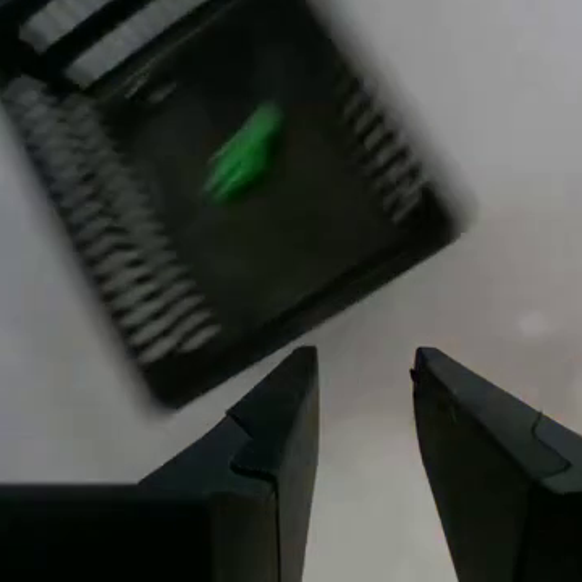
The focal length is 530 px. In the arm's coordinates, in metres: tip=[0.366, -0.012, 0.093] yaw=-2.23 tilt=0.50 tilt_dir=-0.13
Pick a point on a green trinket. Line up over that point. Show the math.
Green trinket: at (243, 154)
Where the gripper would land: (422, 352)
Error right in the image ≈ -0.065 m
Error up in the image ≈ 0.075 m
Image right, in the arm's axes = (cos(yaw), sin(yaw)) = (cos(-2.23), sin(-2.23)) = (-0.612, -0.790)
Image up, in the arm's axes = (-sin(yaw), cos(yaw)) = (0.790, -0.612)
Move = error right × image right + error up × image up = -0.065 × (-0.612, -0.790) + 0.075 × (0.790, -0.612) = (0.099, 0.005) m
New position = tip + move = (0.366, -0.012) + (0.099, 0.005) = (0.465, -0.007) m
Distance to move = √(0.099² + 0.005²) = 0.099 m
Already lined up (within 0.02 m)? 0.099 ≥ 0.02, so no
